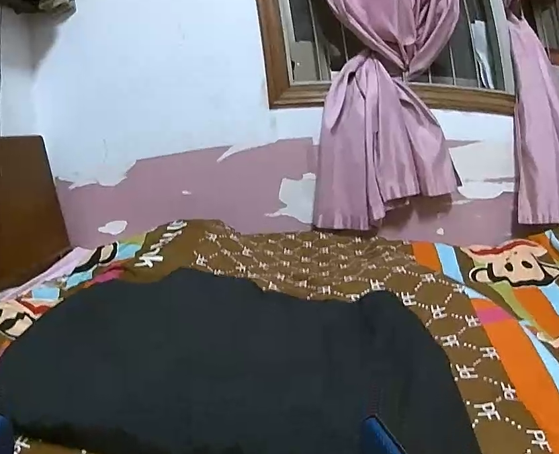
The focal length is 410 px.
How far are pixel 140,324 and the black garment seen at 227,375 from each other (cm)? 12.4 cm
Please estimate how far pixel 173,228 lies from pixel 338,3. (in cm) 91.5 cm
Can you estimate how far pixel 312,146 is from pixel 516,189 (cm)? 76.1 cm
